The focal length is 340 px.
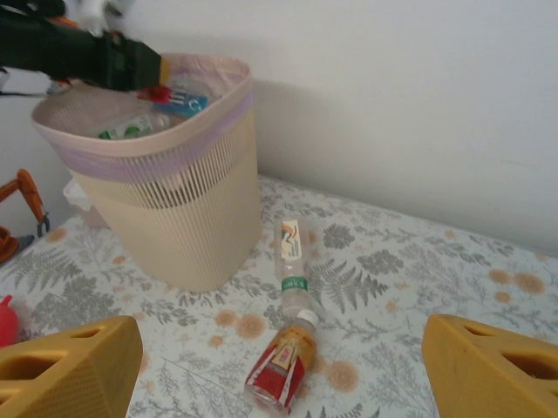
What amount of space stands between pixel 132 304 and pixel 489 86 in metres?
0.651

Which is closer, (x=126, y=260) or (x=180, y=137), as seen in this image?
(x=180, y=137)

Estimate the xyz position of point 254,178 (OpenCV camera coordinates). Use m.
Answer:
(-0.040, -0.046, 0.541)

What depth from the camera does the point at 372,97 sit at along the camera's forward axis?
606 millimetres

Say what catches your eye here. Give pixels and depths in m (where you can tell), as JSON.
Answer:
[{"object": "red label", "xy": [283, 366], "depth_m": 0.405}, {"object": "green band", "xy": [295, 284]}, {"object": "bin", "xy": [187, 218], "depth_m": 0.442}]

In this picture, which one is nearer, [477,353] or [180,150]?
[477,353]

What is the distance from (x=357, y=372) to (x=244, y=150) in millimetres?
335

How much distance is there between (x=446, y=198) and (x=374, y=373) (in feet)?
1.216

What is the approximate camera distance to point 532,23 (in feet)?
1.447

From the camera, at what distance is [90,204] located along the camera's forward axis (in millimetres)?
652

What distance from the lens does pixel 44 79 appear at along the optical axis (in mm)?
687

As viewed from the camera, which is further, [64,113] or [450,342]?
[64,113]

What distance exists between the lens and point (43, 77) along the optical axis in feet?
2.240

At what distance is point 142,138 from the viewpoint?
0.348m

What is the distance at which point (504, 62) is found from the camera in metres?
0.480

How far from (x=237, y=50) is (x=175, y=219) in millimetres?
413

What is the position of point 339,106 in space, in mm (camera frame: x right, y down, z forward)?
(113, -192, 647)

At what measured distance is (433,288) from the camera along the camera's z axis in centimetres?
53.1
